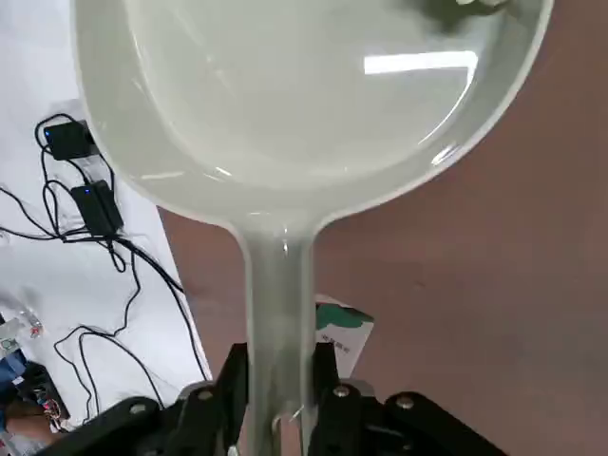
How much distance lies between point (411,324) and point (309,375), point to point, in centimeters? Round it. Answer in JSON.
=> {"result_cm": 36}
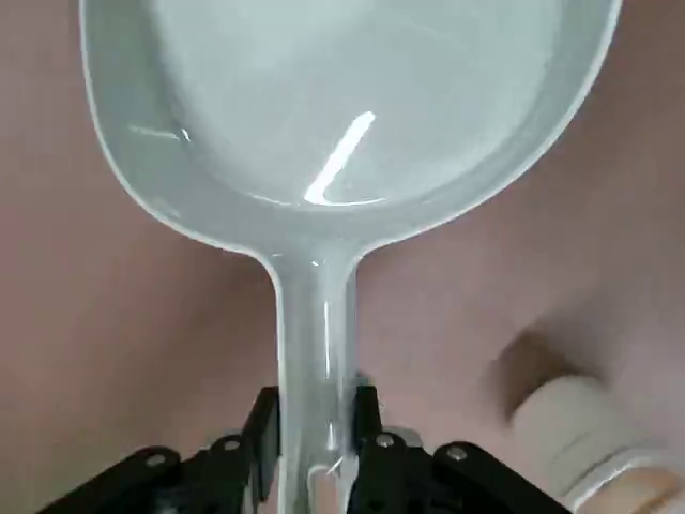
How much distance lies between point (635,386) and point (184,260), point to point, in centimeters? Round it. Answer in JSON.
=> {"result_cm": 55}
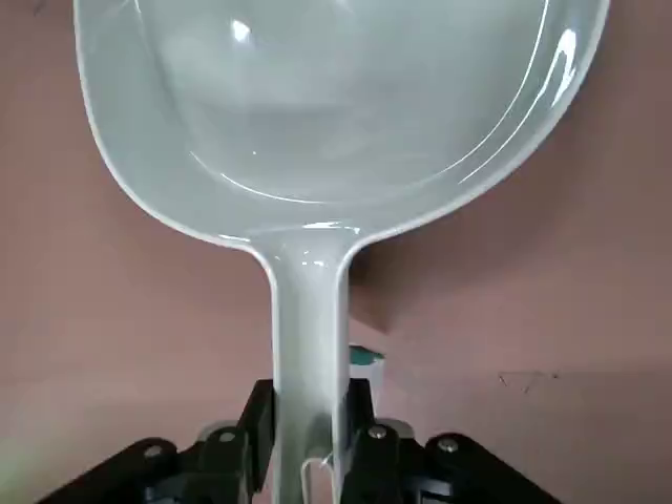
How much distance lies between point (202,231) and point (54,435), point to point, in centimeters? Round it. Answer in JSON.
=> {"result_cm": 27}
